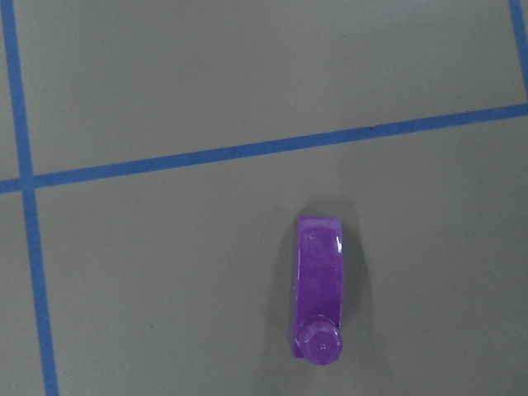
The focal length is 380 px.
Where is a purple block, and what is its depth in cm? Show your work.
Position in the image: (318, 286)
Opposite edges: (316, 364), (319, 218)
Size in pixels = sqrt((319 - 316)^2 + (364 - 218)^2) = 146 px
Physical size ≈ 9.6 cm
Depth = focal length * physical size / size in pixels = 380 * 9.6 / 146 = 25.0 cm
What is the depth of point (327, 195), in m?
0.30
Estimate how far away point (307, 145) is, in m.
0.30
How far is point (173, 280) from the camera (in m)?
0.29
